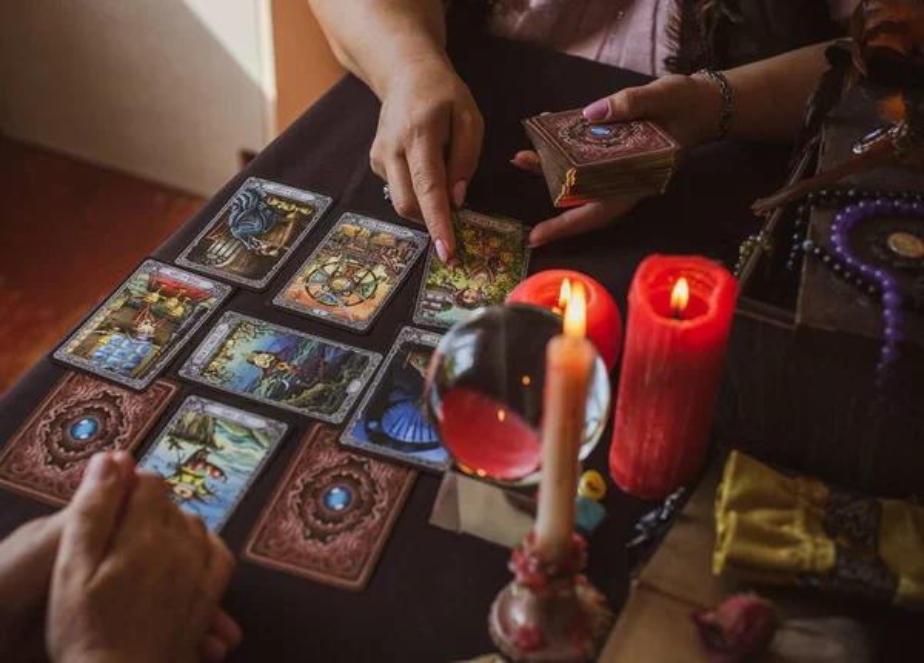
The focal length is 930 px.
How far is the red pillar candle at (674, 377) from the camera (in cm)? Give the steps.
Endpoints: (692, 255), (645, 499)
Real size: about 20.7 cm
Size in pixels = sqrt((692 - 645)^2 + (499 - 255)^2) = 248 px
Distance = focal length * real size / size in pixels = 930 * 20.7 / 248 = 77.6 cm
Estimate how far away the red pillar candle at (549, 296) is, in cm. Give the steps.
Endpoints: (513, 289), (617, 360)
Real size: about 12.1 cm
Size in pixels = sqrt((617 - 513)^2 + (360 - 289)^2) = 126 px
Distance = focal length * real size / size in pixels = 930 * 12.1 / 126 = 89.3 cm
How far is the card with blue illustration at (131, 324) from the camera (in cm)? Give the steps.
Endpoints: (53, 356), (231, 287)
Real size: about 20.0 cm
Size in pixels = sqrt((231 - 53)^2 + (356 - 287)^2) = 191 px
Distance = focal length * real size / size in pixels = 930 * 20.0 / 191 = 97.4 cm
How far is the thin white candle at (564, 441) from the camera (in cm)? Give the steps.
Endpoints: (575, 287), (555, 560)
Real size: about 18.0 cm
Size in pixels = sqrt((575 - 555)^2 + (560 - 287)^2) = 274 px
Distance = focal length * real size / size in pixels = 930 * 18.0 / 274 = 61.1 cm
